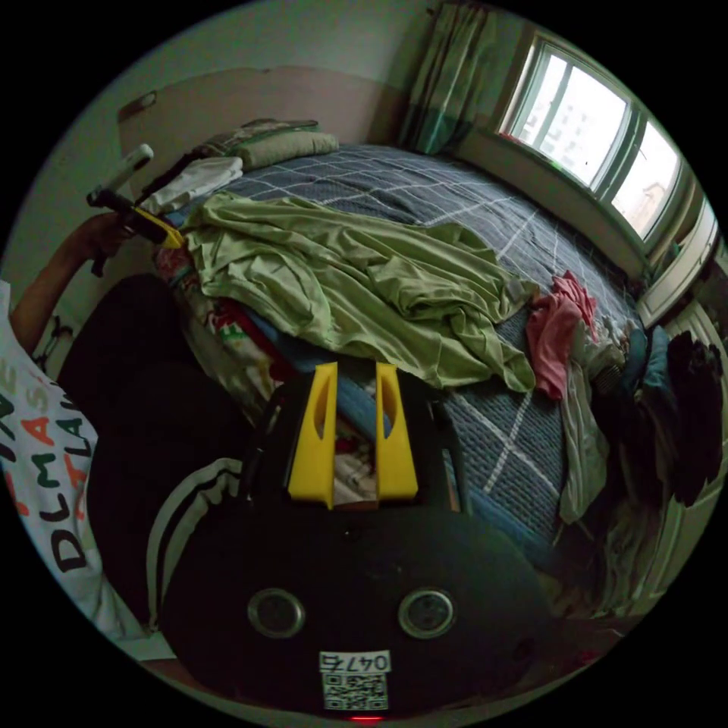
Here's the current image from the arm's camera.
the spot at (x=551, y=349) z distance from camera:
14 in.
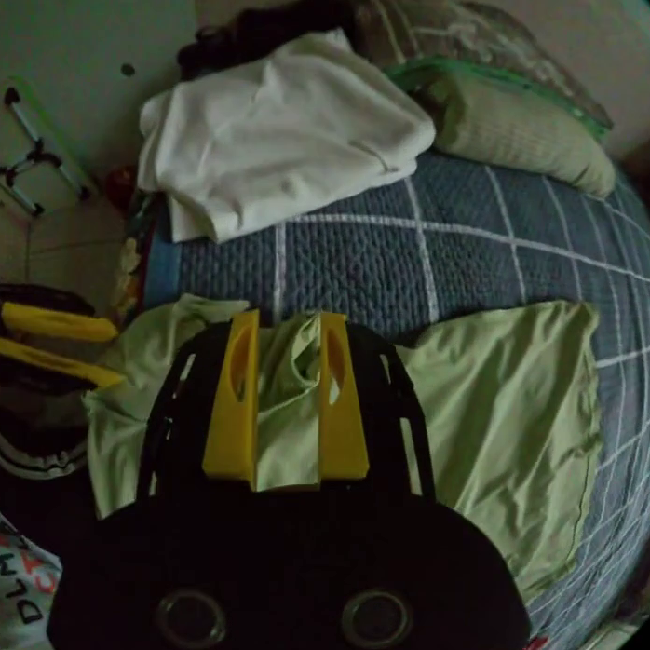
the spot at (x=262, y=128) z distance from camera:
12 in.
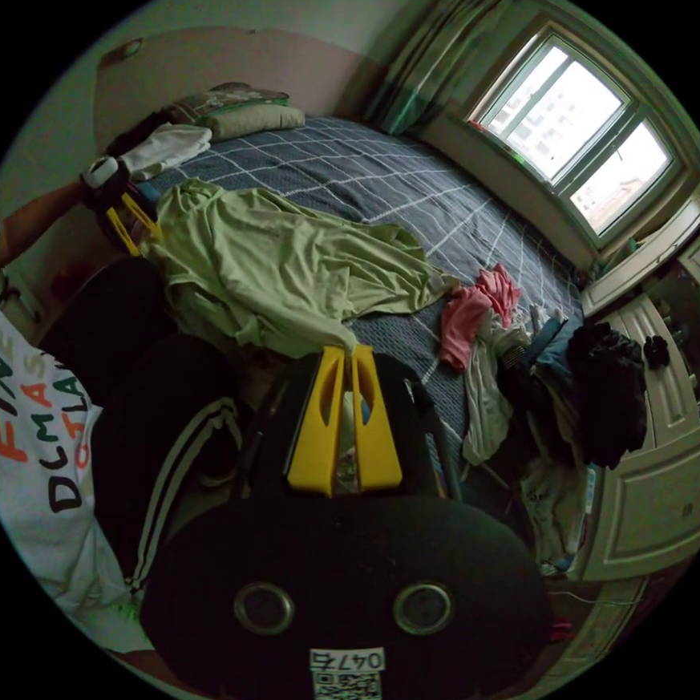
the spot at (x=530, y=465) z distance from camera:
20 in.
